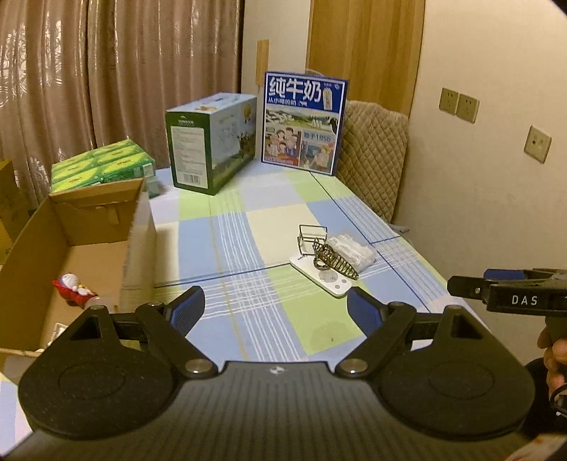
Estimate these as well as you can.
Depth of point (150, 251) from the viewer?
40 cm
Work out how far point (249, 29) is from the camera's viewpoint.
108 cm
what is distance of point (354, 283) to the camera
43 cm
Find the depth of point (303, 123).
69 cm
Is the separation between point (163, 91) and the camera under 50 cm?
no
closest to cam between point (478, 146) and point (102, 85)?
point (478, 146)
